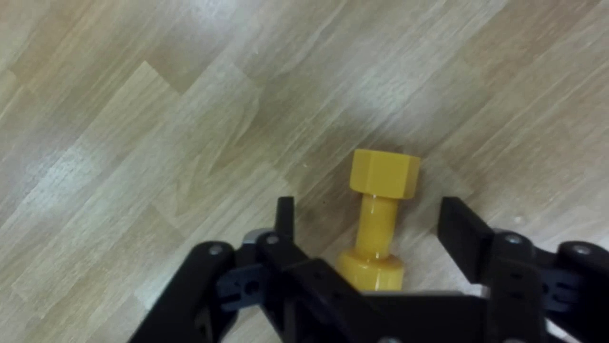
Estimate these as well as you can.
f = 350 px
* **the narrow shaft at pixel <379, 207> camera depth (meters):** 0.151
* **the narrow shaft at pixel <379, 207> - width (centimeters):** 1.5
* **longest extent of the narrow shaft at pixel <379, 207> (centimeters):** 2.8
